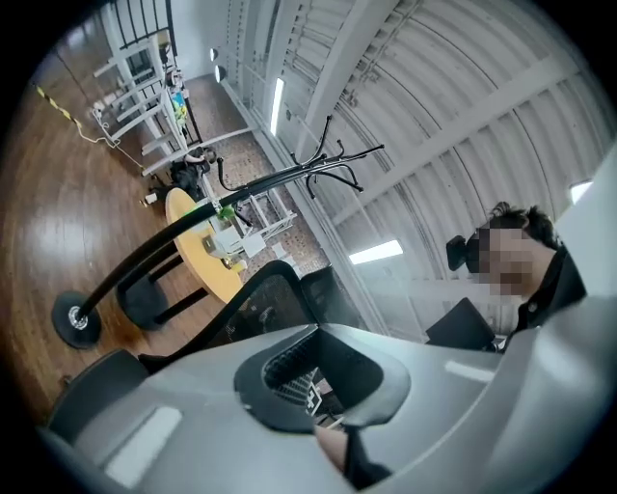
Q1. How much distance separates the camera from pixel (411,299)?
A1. approx. 2.36 m

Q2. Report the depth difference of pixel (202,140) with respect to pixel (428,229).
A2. approx. 1.23 m

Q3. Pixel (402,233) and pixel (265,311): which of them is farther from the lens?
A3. pixel (402,233)

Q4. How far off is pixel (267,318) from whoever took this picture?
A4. approx. 0.40 m

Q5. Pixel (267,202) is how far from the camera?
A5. approx. 3.10 m

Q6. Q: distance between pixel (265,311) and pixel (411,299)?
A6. approx. 2.90 m

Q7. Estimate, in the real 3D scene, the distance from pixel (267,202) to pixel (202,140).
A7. approx. 2.74 m

